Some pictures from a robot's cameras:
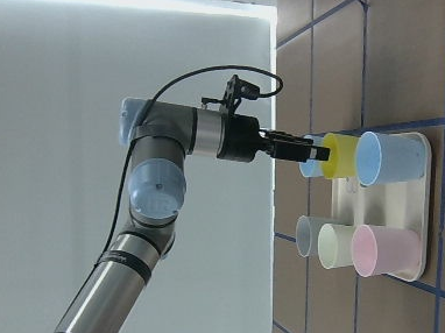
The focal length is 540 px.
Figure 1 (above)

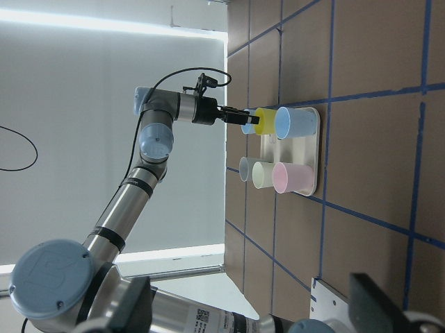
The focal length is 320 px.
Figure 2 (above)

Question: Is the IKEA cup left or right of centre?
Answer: Right

